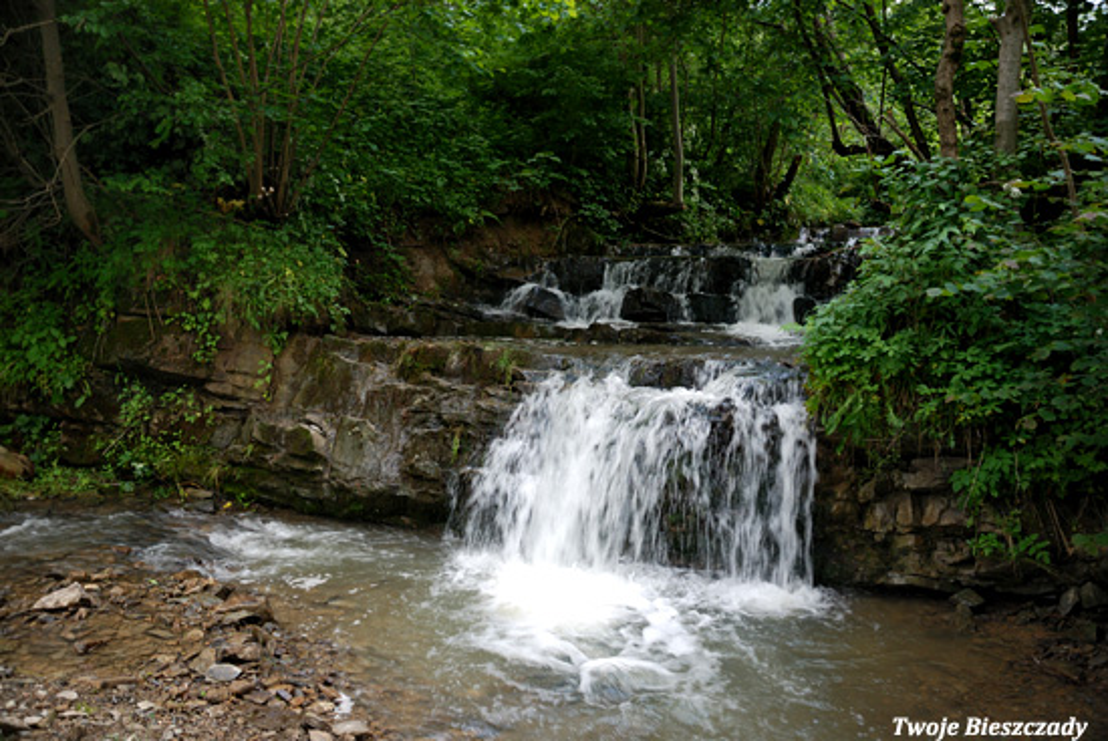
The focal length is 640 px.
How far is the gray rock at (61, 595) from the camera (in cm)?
401.6
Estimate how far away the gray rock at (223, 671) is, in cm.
343.8
